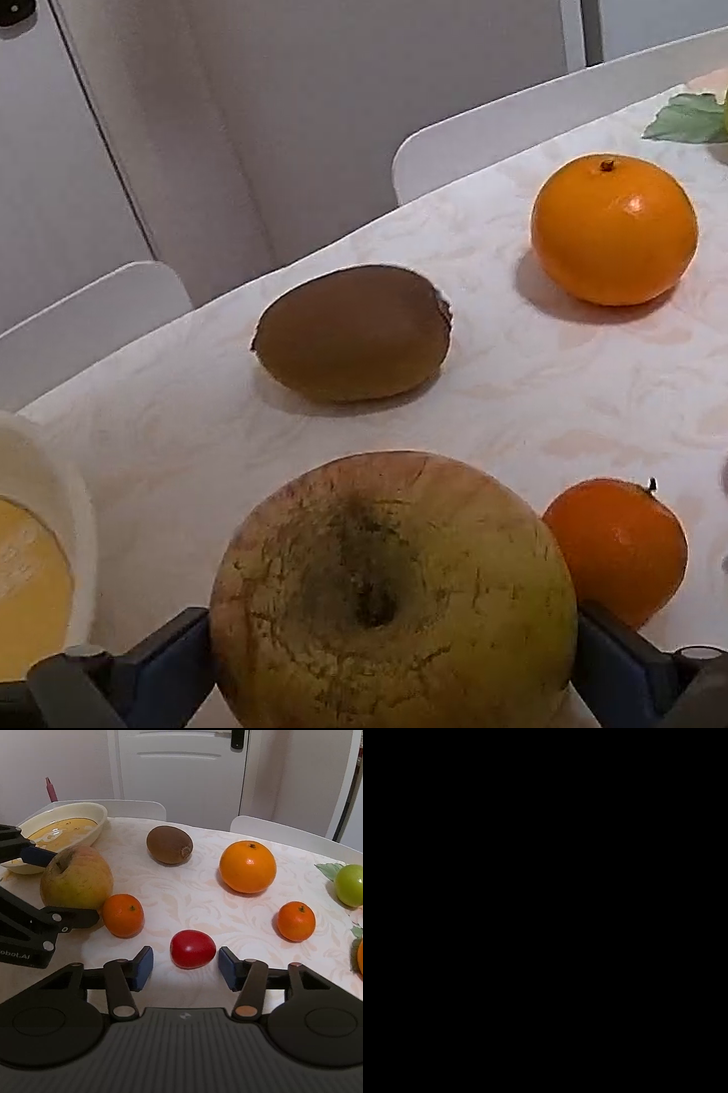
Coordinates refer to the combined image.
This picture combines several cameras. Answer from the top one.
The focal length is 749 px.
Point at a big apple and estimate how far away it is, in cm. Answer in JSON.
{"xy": [394, 621], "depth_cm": 12.6}
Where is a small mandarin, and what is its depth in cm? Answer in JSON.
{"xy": [618, 547], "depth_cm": 17.3}
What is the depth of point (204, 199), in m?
1.179
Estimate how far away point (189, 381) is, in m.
0.283
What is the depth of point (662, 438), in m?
0.229
